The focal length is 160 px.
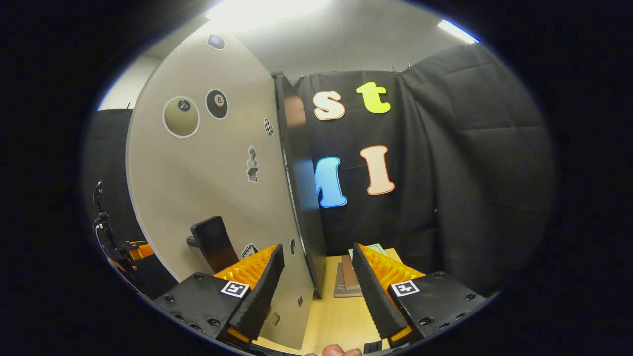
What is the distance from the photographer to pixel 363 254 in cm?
11.8

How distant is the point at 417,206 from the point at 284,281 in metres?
0.805

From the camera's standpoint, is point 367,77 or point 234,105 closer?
point 234,105

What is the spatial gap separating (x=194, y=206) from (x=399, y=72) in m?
1.329

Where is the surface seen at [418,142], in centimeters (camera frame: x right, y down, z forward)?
(56.7, -24.9, 72.8)

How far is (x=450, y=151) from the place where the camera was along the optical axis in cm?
55.8

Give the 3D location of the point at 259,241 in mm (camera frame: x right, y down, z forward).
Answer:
(-83, 98, 203)

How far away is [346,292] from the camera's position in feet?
1.521

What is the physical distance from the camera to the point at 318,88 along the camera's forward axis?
0.829 metres

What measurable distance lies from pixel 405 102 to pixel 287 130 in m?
0.842

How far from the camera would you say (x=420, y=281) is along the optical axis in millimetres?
60

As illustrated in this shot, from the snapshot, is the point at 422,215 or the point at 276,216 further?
the point at 422,215

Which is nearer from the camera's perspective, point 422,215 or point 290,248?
point 290,248

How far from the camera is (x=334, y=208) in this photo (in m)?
0.812

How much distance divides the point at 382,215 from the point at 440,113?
0.730 m

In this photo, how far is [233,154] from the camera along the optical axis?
174 millimetres

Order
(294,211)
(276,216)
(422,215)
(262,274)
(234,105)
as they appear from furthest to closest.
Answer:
(422,215)
(294,211)
(276,216)
(234,105)
(262,274)

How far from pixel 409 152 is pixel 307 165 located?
596 millimetres

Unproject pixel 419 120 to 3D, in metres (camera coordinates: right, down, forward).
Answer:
(0.589, -0.396, 0.702)

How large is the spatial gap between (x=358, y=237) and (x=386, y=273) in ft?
2.654

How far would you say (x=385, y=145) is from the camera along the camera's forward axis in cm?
79.7

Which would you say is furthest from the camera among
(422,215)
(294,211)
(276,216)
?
(422,215)

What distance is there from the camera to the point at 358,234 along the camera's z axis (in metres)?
0.818
